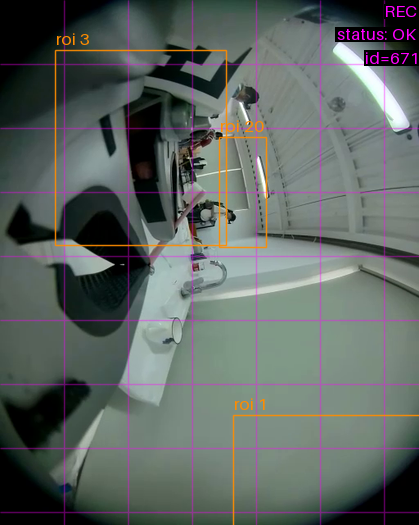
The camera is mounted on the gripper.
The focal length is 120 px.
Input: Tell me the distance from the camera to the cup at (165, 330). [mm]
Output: 301 millimeters
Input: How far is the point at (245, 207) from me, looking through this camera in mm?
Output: 3829 millimeters
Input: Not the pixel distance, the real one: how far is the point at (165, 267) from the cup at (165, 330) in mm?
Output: 556 millimeters
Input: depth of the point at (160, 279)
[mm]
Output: 688 millimeters
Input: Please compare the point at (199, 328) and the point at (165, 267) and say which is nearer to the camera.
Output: the point at (199, 328)
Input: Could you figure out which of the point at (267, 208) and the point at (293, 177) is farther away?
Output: the point at (267, 208)
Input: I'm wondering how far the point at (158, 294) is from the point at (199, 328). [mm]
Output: 332 millimeters
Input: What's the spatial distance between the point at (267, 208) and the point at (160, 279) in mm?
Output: 4166 millimeters
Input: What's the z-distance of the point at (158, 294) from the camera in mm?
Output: 515 millimeters
